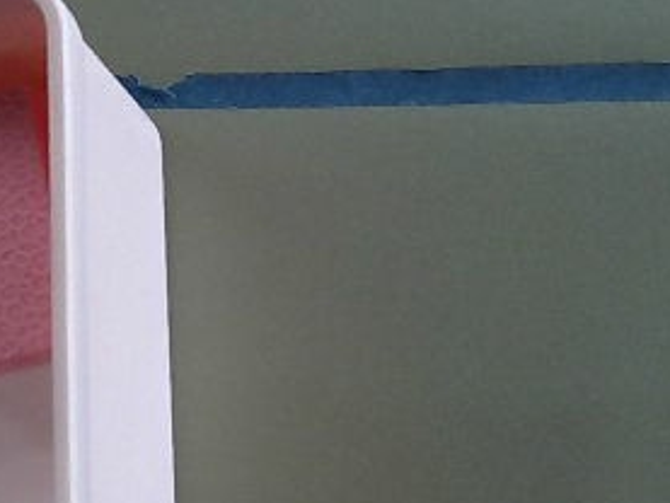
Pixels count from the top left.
1. Depth to point [76, 105], please.
21.3 cm
2. Point [451, 407] is how far from the camera?
29.8 cm
3. How far back from the lens is point [477, 182]?
30.0 cm
4. For this image, determine the depth of point [68, 293].
20.3 cm
5. How far does point [252, 247] lie from the point of view of this shot?
30.5 cm
6. Let me know the depth of point [632, 310].
29.5 cm
